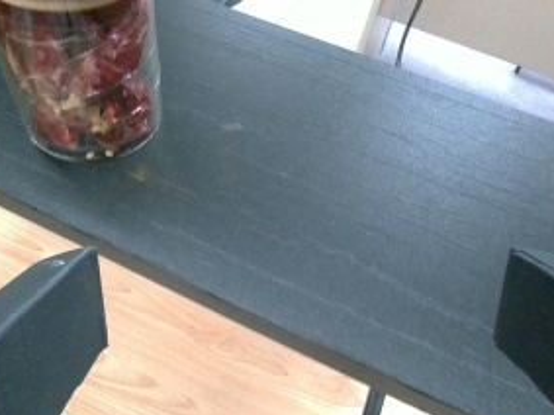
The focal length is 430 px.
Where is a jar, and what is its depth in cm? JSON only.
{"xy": [75, 46], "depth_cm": 15.1}
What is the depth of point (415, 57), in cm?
185.5
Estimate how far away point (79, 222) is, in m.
0.171
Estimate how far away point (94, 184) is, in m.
0.183
